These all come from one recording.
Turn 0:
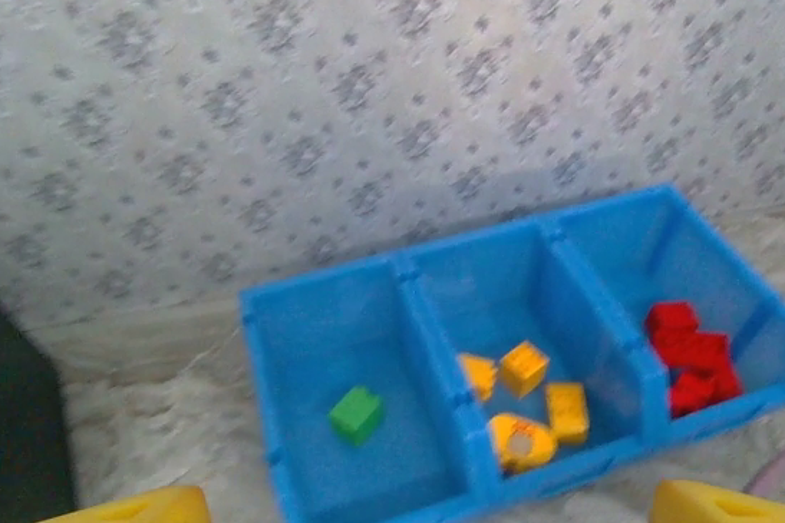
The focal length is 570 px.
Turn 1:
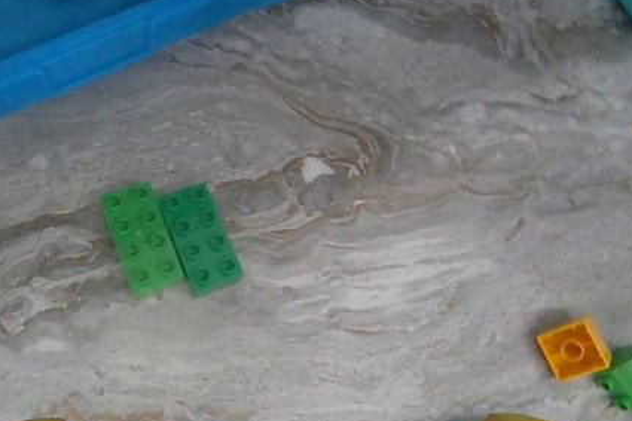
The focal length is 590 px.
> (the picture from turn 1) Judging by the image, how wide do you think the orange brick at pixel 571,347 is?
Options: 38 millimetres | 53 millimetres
38 millimetres
